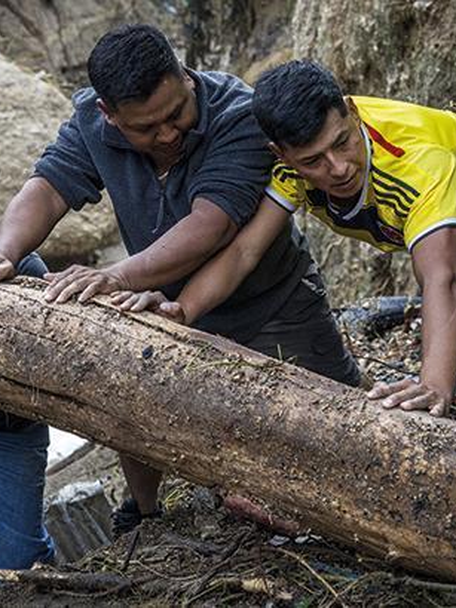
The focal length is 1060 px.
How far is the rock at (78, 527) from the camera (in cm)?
450.8
